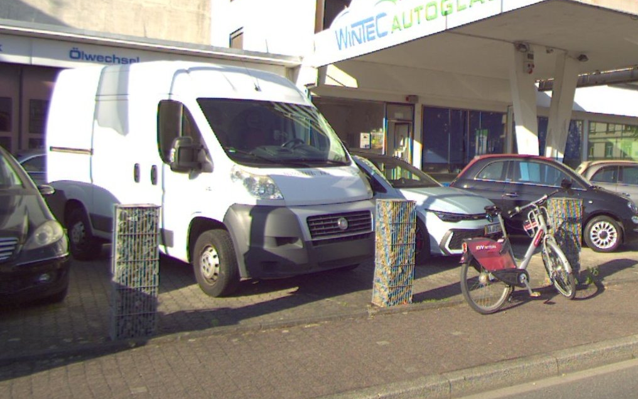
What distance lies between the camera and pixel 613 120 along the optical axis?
2254cm

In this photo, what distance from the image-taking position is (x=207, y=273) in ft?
21.4

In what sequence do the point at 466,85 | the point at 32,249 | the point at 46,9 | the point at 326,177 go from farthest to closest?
1. the point at 46,9
2. the point at 466,85
3. the point at 326,177
4. the point at 32,249

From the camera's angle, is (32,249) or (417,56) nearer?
(32,249)

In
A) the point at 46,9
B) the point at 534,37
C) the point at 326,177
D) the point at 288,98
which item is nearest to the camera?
the point at 326,177

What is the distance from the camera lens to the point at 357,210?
681 cm

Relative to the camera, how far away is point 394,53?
1638 cm

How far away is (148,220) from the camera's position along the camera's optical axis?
5241 mm

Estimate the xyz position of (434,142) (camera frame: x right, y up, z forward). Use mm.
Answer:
(3668, 1752, 19421)

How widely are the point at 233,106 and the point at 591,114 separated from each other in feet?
59.0

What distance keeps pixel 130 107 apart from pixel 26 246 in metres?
2.10

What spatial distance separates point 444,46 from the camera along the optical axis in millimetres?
14827

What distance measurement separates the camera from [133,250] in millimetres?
5222

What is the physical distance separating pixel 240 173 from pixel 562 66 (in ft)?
33.5

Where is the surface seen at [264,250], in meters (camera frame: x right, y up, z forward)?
(-0.50, -0.46, 6.14)

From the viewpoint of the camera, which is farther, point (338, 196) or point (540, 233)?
point (338, 196)

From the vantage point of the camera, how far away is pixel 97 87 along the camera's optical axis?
8250mm

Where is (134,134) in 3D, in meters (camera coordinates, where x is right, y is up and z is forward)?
(-2.04, 0.72, 7.52)

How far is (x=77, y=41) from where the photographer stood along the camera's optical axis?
52.3ft

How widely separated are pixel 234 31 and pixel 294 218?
18.6 m

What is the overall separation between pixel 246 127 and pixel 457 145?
500 inches

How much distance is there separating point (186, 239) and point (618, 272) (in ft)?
17.5

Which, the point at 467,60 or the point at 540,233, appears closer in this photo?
the point at 540,233
